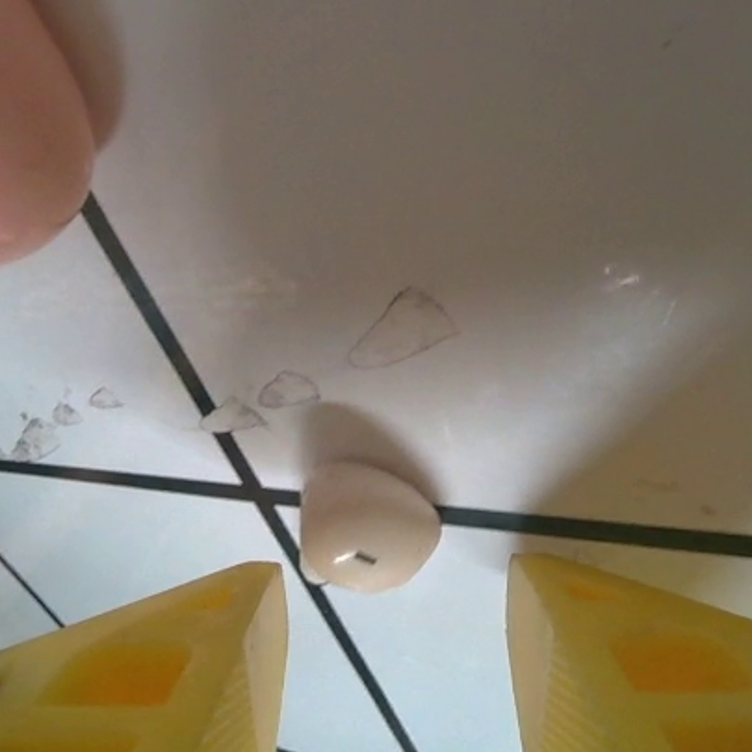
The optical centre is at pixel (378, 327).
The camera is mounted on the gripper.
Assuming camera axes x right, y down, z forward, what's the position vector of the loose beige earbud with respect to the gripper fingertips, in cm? (-0.4, -0.9, -0.2)
